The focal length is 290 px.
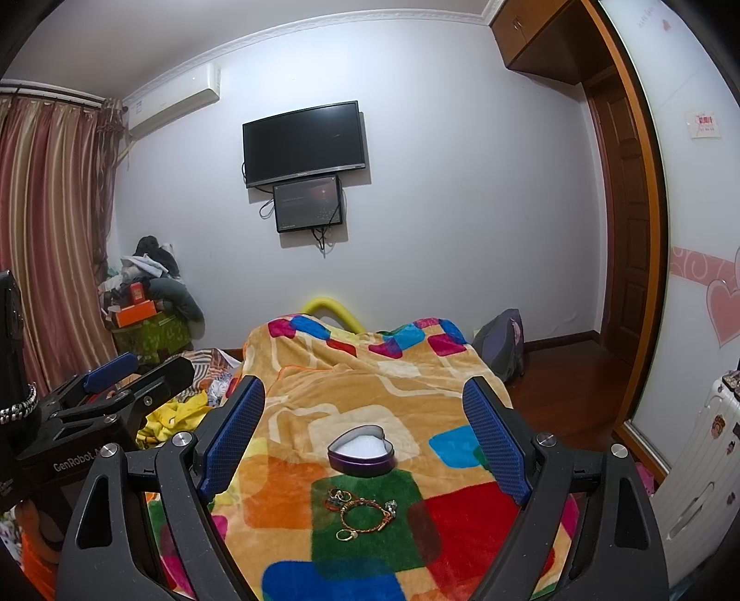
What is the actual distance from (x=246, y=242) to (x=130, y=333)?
0.991m

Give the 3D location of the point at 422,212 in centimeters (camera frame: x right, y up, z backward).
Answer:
(36.2, 55.2, -159.7)

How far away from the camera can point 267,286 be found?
5.789 feet

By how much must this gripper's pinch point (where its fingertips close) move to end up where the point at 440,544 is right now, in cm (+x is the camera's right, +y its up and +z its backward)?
(8.9, -23.5, -10.2)

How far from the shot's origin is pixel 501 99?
4.427ft

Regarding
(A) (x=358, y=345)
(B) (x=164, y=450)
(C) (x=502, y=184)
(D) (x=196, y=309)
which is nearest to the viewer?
(B) (x=164, y=450)

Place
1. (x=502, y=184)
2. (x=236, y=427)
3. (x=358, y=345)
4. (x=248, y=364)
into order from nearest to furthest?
(x=236, y=427) → (x=248, y=364) → (x=358, y=345) → (x=502, y=184)

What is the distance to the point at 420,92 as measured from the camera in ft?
4.548

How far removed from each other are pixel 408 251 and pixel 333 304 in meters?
0.549

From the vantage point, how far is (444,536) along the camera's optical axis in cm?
24.1

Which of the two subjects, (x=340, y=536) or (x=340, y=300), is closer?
(x=340, y=536)

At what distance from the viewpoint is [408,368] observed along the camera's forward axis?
857 millimetres

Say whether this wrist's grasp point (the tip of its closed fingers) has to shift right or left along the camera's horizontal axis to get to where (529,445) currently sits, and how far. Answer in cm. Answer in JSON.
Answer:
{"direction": "right", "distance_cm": 5.5}

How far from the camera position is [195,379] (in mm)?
1080

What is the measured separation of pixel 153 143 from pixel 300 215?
147.5 cm

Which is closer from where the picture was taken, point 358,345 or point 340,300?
point 358,345

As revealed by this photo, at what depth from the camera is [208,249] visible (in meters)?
1.715

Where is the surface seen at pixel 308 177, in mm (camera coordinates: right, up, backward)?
(-299, 745, -1519)

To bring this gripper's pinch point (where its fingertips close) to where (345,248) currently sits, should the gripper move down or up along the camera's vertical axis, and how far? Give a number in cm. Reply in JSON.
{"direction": "up", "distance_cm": 38.2}

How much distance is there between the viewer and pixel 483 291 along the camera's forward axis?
170.5cm

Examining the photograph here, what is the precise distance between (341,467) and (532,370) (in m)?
1.678

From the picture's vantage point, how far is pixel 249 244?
169.8 cm

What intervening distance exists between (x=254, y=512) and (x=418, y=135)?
181.9 cm

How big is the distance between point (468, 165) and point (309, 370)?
1.487m

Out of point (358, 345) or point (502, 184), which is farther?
point (502, 184)

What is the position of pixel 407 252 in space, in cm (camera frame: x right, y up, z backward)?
(27.8, 31.8, -166.6)

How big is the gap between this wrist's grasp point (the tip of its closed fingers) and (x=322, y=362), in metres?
0.722
